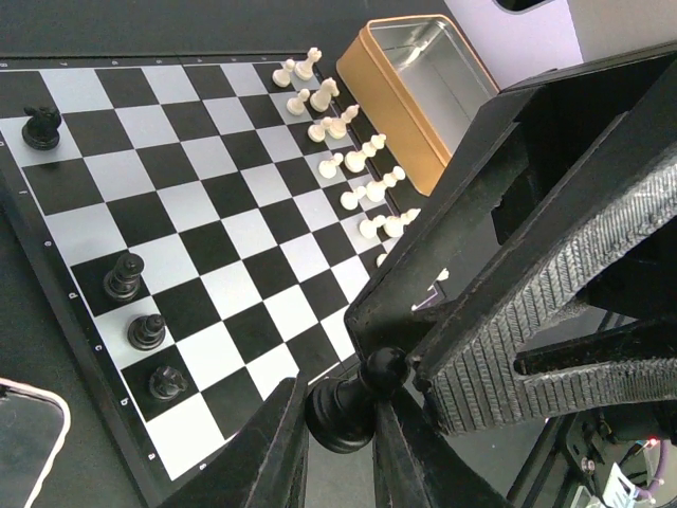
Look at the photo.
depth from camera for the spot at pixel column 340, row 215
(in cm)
34.7 cm
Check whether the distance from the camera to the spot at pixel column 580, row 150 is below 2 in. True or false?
false
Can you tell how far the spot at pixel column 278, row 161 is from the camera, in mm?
332 mm
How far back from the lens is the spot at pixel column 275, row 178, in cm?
32.5 cm
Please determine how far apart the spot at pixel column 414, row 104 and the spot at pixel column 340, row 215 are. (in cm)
14.5 cm
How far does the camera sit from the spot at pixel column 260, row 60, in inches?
14.4 in
